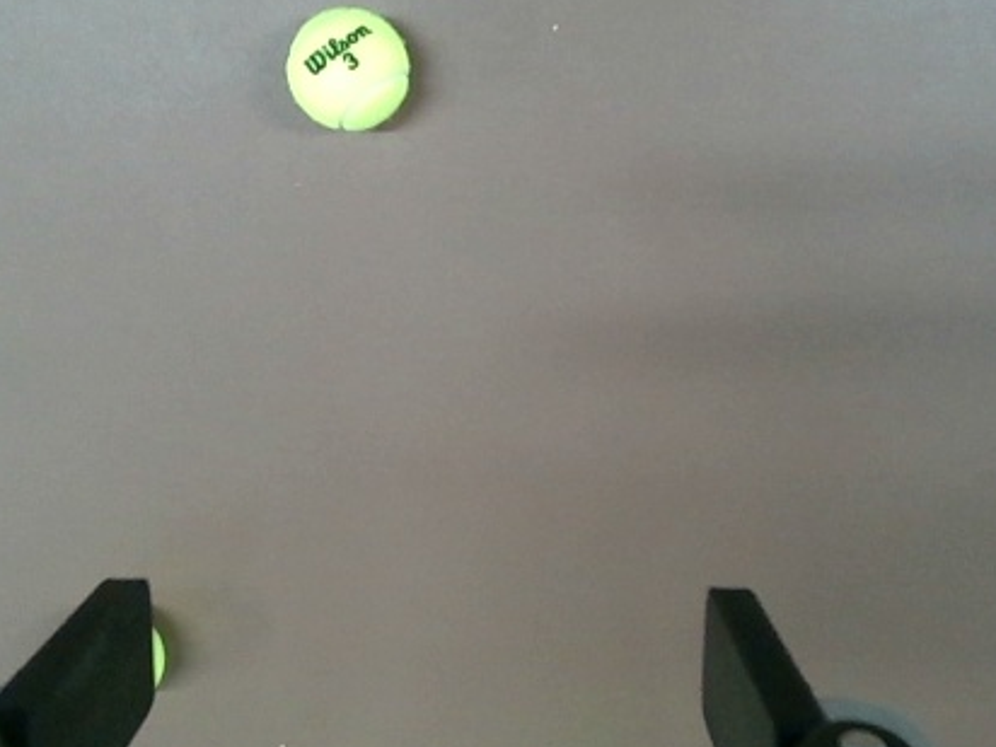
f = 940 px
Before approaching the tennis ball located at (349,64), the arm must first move 0.07 m left and 0.15 m up.
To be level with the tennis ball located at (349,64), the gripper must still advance 0.36 m.
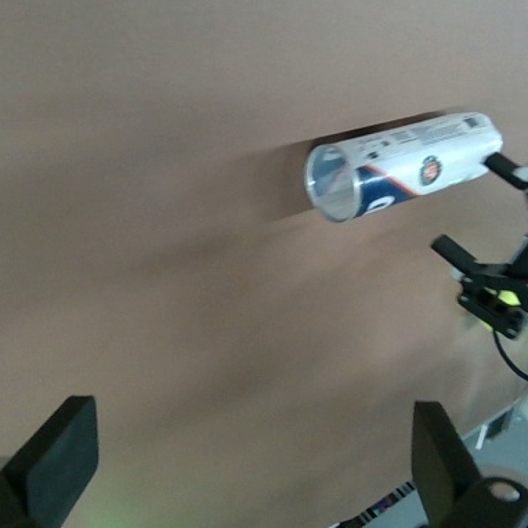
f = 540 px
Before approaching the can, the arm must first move 0.08 m right and 0.08 m up.
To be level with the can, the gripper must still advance 0.32 m.
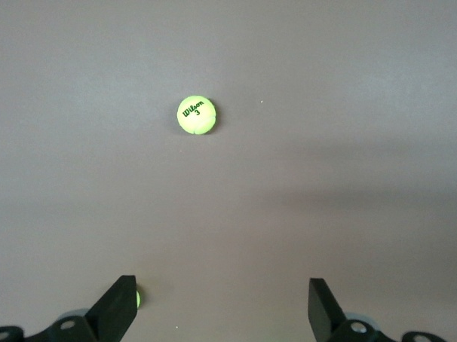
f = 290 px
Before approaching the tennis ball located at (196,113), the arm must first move 0.07 m left and 0.15 m up.
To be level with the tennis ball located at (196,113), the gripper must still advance 0.35 m.
